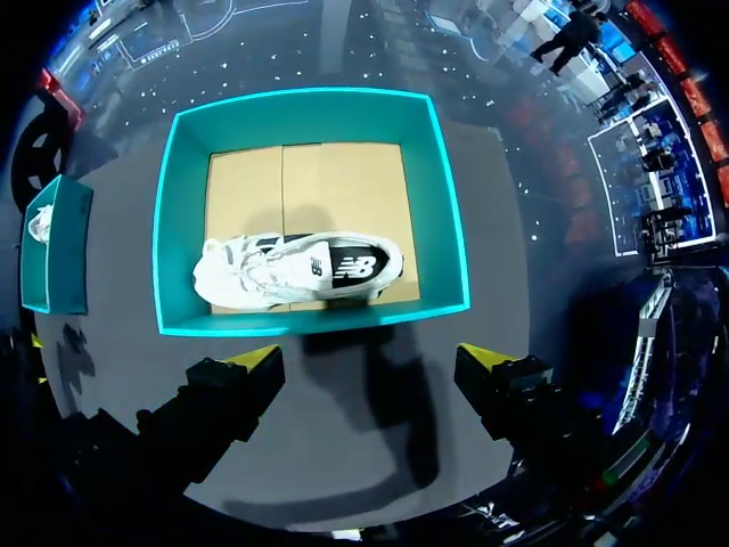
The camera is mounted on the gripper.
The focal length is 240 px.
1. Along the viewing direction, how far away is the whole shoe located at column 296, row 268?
27 cm.
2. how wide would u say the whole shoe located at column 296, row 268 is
The whole shoe located at column 296, row 268: about 8 cm.
